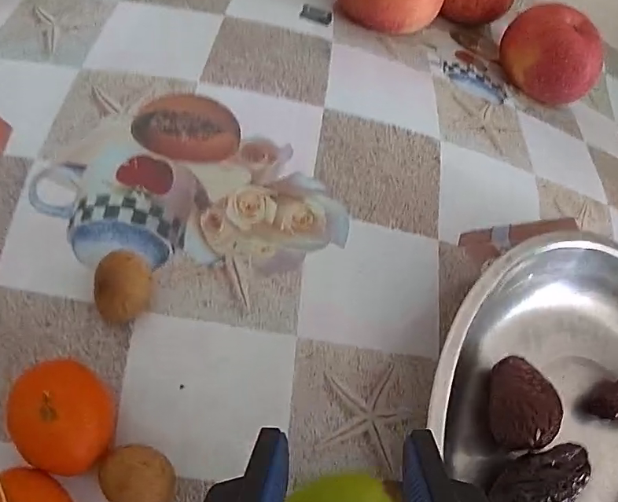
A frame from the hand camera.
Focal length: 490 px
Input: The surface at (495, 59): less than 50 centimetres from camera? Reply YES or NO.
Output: YES
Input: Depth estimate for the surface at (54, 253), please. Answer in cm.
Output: around 18.4 centimetres
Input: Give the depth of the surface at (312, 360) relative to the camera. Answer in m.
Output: around 0.194 metres
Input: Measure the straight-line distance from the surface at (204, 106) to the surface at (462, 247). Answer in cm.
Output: around 14.9 centimetres
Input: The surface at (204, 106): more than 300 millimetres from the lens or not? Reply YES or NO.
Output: NO
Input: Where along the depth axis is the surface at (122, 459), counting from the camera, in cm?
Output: around 13.9 centimetres
